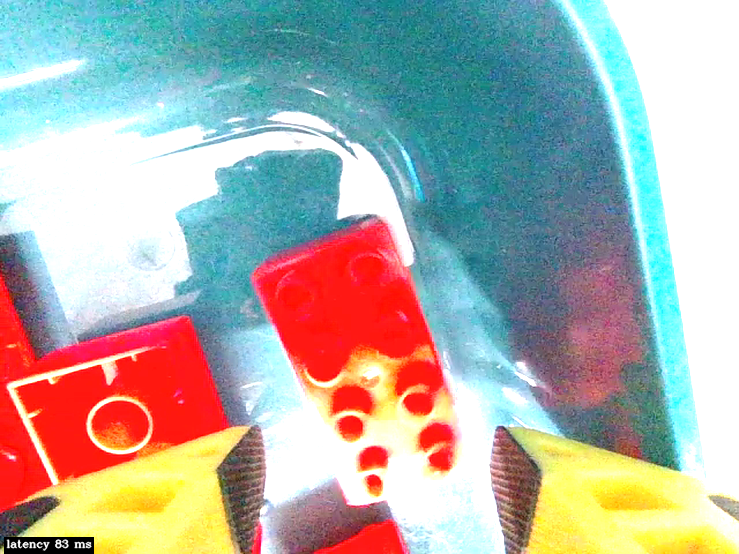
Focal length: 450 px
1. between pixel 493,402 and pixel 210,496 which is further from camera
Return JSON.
{"estimate": "pixel 493,402"}
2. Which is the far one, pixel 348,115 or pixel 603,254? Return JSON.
{"estimate": "pixel 348,115"}
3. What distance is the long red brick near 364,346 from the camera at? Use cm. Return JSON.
{"estimate_cm": 10.4}
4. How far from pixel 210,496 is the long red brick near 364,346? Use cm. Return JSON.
{"estimate_cm": 4.7}
